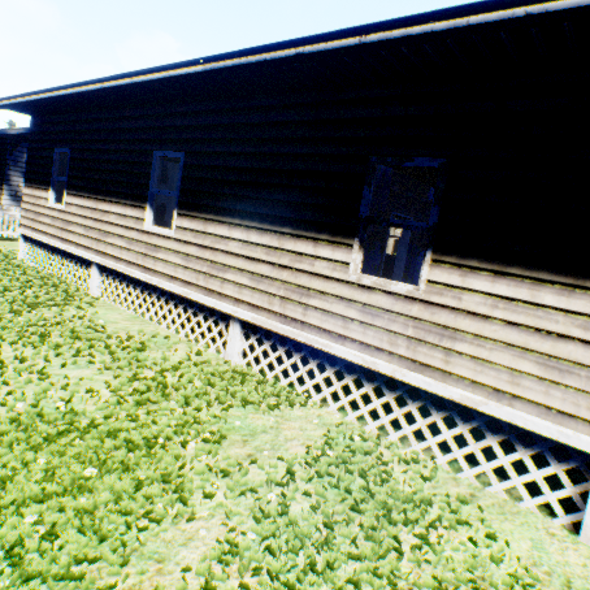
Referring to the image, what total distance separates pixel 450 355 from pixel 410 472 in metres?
1.34

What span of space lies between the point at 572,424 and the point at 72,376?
19.0 feet

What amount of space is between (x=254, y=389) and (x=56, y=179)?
9.18 meters

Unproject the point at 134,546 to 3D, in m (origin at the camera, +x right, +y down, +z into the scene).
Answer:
(-1.15, 1.80, 3.13)

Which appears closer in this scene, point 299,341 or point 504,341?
point 504,341

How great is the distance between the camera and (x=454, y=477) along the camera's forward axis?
185 inches

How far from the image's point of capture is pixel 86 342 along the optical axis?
687 cm

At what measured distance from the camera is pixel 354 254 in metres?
5.37

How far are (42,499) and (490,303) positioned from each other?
4399 mm

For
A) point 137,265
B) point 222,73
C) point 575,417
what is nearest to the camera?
point 575,417

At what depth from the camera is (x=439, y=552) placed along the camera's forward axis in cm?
353

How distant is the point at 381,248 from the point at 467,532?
6.89m

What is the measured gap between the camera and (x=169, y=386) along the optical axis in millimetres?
5761

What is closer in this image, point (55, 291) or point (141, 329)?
point (141, 329)

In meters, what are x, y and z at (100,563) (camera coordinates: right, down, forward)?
(-1.31, 1.80, 2.95)

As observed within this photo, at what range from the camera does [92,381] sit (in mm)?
5548

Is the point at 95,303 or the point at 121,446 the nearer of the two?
the point at 121,446

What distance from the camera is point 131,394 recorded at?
5.31m

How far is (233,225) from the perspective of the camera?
683 cm

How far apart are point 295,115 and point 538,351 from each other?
14.4ft

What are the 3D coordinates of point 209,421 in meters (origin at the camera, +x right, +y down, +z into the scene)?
(-0.99, 1.46, 4.99)

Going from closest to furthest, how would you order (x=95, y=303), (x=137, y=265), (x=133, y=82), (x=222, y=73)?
(x=222, y=73)
(x=133, y=82)
(x=137, y=265)
(x=95, y=303)

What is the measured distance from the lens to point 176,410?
16.8 feet
